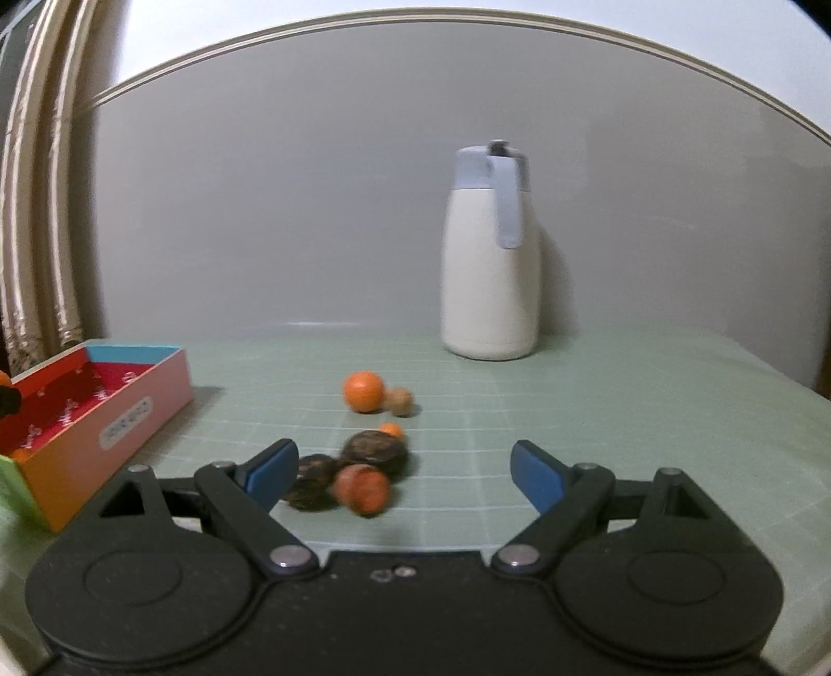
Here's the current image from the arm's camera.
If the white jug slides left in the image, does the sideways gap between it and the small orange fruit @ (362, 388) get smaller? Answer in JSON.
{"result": "yes"}

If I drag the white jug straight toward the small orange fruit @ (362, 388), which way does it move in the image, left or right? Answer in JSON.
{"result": "left"}

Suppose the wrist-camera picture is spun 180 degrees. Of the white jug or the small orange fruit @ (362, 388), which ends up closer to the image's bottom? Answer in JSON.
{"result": "the white jug"}

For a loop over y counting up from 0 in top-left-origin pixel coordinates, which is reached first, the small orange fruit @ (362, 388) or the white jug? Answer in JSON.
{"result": "the white jug"}

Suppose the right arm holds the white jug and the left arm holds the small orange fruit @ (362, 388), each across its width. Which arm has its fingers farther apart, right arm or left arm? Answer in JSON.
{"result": "right arm"}

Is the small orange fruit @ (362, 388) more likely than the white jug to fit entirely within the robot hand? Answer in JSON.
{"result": "yes"}

